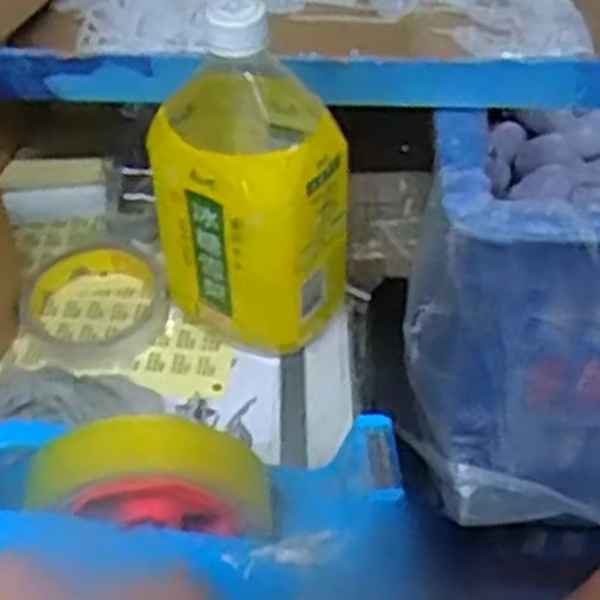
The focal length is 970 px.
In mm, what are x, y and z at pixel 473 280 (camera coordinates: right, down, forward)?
(92, -10, 531)

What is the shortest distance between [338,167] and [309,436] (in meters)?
0.151

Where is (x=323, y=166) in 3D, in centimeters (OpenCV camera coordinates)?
(1.1, -6.7, 49.3)

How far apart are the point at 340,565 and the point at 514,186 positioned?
0.522 m

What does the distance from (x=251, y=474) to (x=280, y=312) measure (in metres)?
0.168

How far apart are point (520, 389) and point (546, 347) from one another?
40mm

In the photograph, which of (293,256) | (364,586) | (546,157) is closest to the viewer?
(364,586)

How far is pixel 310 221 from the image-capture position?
506 millimetres

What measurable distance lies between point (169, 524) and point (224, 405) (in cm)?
15.9

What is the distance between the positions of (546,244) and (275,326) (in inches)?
6.02

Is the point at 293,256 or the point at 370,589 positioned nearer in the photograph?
the point at 370,589

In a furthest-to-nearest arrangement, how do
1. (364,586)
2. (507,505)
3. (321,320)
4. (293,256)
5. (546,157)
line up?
(546,157), (507,505), (321,320), (293,256), (364,586)

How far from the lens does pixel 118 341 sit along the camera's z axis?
574 millimetres

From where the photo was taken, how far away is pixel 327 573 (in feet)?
1.332

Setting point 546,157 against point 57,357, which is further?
point 546,157

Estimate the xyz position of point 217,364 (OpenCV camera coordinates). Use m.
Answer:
(-0.049, 0.038, 0.570)

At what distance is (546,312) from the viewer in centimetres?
54.4

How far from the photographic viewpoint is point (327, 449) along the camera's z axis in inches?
21.38

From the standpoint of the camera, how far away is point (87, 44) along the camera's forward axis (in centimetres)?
60.1

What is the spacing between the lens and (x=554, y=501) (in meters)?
0.637

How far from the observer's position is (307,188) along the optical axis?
493 millimetres

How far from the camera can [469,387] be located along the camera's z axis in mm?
589
